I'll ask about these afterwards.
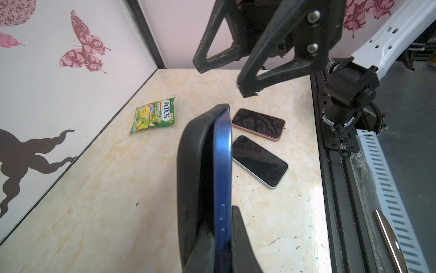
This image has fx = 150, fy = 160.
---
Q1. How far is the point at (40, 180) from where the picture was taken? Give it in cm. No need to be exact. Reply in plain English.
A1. The point at (40, 180) appears at a camera distance of 45 cm.

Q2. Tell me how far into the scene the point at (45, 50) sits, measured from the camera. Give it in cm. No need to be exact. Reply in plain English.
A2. The camera is separated from the point at (45, 50) by 44 cm.

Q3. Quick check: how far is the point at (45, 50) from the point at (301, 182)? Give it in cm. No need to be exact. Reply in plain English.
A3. The direct distance between the point at (45, 50) and the point at (301, 182) works out to 77 cm.

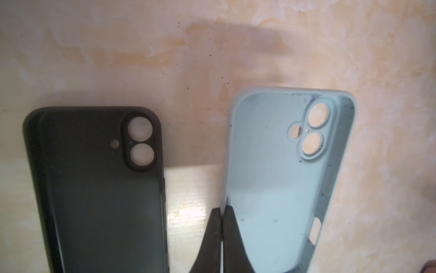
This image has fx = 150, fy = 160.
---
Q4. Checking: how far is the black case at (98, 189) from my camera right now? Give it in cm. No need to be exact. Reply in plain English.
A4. The camera's distance to the black case at (98, 189) comes out to 11 cm.

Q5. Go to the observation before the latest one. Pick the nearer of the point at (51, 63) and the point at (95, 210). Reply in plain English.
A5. Weighing the point at (51, 63) against the point at (95, 210) for camera distance, the nearer is the point at (95, 210).

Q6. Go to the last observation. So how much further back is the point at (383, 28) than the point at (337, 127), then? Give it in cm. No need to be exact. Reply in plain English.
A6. The point at (383, 28) is more remote from the camera than the point at (337, 127) by 5 cm.

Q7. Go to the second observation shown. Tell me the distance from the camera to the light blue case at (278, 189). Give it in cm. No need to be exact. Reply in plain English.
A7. Relative to the camera, the light blue case at (278, 189) sits at a depth of 11 cm.

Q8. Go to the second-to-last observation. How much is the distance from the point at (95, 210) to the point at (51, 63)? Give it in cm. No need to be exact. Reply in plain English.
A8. The Euclidean distance from the point at (95, 210) to the point at (51, 63) measures 43 cm.

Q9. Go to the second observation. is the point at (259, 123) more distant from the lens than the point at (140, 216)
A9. no

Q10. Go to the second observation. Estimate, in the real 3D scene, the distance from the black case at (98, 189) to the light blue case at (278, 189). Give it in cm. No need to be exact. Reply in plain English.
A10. A string stretched from the black case at (98, 189) to the light blue case at (278, 189) would measure 13 cm.

